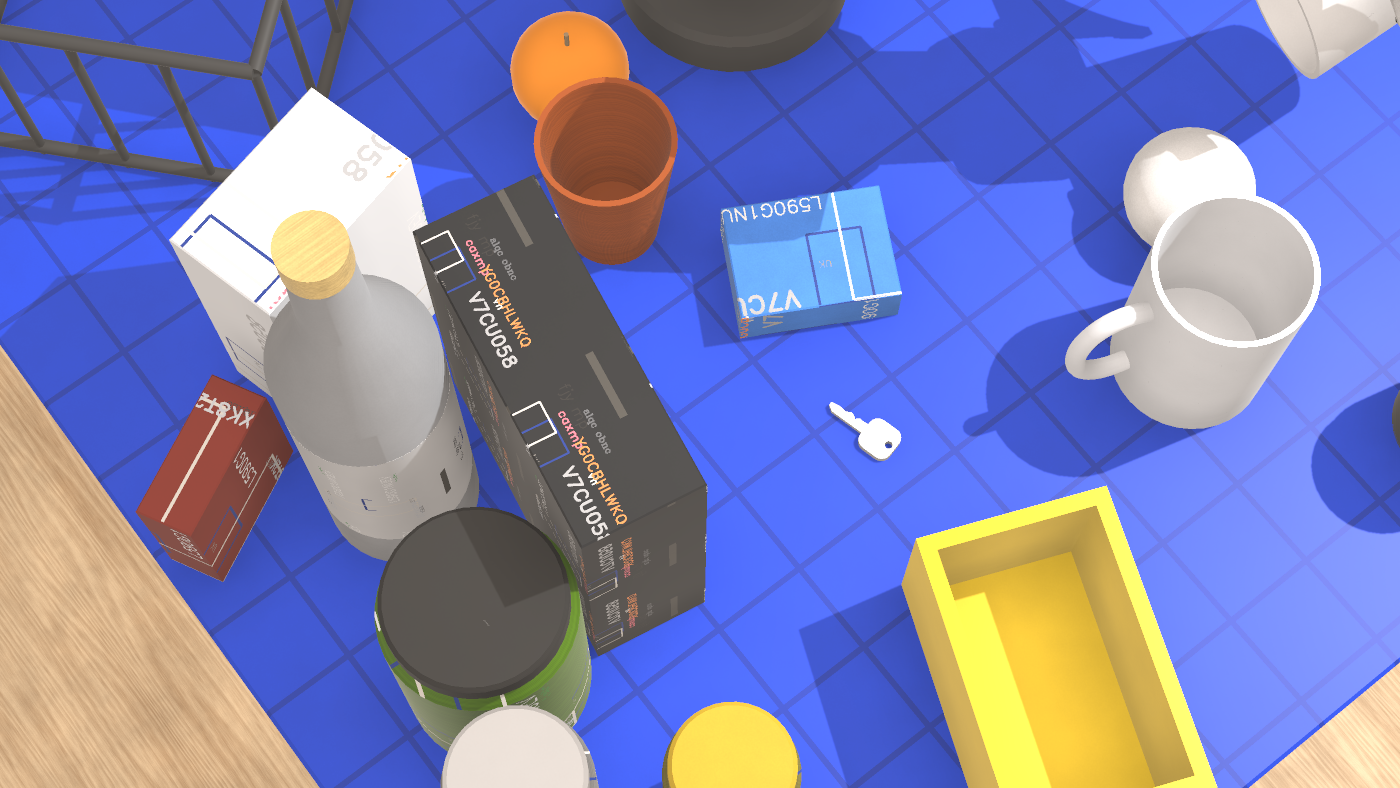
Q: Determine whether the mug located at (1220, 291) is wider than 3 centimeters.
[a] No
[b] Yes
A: [b]
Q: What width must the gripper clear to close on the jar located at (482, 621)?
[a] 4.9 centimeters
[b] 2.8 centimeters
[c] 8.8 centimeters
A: [c]
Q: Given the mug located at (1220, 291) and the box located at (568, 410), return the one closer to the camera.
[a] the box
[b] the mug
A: [a]
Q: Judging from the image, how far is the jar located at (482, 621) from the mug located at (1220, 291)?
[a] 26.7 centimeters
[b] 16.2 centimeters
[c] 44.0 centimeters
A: [c]
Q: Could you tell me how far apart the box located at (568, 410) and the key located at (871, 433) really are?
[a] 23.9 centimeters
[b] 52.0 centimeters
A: [a]
